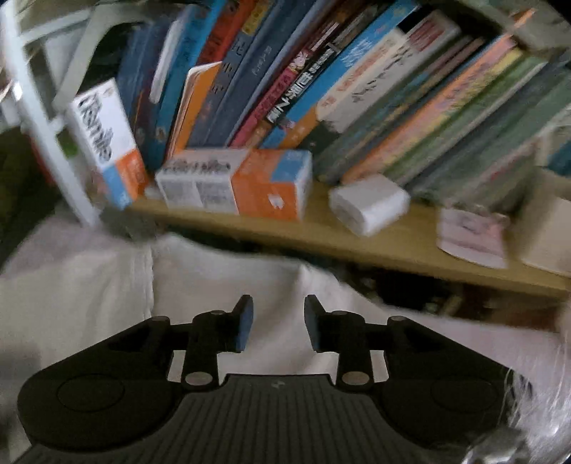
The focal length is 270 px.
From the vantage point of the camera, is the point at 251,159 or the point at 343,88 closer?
the point at 343,88

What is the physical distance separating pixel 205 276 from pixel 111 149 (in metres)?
0.17

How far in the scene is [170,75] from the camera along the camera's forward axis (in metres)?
0.21

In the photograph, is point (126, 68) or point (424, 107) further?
point (126, 68)

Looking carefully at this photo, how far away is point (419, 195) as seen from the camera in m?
0.21

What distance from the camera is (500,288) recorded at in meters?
0.16

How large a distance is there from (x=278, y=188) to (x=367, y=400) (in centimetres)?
17.6

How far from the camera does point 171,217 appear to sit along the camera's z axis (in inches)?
10.19

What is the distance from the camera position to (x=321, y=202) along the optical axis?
23.2 cm

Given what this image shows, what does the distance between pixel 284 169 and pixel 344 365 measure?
0.17 m

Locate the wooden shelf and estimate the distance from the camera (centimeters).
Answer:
[375, 243], 19.7 centimeters

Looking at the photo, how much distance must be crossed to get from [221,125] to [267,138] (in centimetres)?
4.8

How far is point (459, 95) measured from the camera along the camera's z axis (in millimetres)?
143

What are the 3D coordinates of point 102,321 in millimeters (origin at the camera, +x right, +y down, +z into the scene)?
(-169, 80, 207)

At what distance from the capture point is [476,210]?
7.51 inches

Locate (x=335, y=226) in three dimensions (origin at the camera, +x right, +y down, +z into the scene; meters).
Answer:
(0.046, -0.010, 0.213)

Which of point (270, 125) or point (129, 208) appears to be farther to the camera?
point (129, 208)

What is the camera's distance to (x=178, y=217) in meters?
0.25
